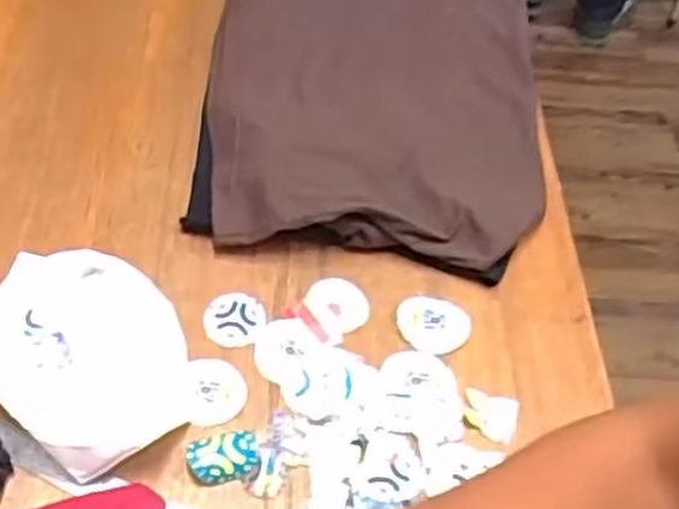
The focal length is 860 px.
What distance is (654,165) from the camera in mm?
2191

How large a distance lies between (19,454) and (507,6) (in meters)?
0.781

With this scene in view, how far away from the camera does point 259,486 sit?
676 millimetres

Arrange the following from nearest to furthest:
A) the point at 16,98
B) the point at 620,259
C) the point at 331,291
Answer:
the point at 331,291
the point at 16,98
the point at 620,259

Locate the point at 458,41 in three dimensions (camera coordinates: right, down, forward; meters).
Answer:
(0.136, -0.251, 1.065)

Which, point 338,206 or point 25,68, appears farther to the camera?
point 25,68

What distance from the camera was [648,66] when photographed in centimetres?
242.6

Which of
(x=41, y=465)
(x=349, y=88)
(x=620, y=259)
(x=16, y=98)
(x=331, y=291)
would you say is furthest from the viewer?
(x=620, y=259)

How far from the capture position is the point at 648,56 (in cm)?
244.5

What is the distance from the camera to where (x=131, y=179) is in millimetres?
852

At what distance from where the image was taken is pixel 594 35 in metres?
2.472

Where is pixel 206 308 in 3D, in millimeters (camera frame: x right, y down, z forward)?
(-123, 50, 774)

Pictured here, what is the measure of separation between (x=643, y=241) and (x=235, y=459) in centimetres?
155.1

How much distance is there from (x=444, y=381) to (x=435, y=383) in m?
0.012

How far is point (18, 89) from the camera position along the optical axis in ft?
2.960

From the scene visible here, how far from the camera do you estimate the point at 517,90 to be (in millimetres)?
1038

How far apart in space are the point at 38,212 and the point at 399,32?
0.482 m

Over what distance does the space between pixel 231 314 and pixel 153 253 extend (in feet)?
0.332

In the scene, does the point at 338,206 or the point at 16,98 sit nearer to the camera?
the point at 338,206

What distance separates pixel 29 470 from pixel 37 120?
15.39 inches

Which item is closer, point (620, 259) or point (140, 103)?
point (140, 103)

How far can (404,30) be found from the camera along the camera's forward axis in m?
1.045

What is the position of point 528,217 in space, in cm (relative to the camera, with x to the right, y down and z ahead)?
(21.0, -4.0, 101.2)
